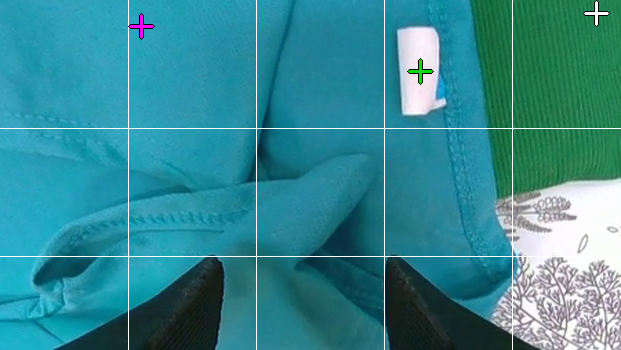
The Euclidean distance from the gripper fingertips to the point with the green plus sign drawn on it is 7.0 centimeters.
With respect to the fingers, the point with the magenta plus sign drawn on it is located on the left.
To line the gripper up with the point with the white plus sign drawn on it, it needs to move 9.2 centimeters right.
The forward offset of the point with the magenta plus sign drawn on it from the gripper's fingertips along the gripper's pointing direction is 7.4 centimeters.
